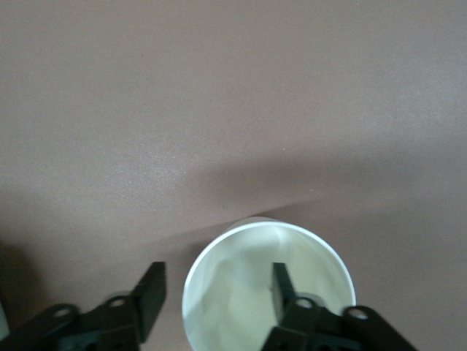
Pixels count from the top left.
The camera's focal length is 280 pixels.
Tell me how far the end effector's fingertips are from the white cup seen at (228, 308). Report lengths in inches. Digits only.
1.3

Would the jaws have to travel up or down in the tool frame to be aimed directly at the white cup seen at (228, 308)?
down

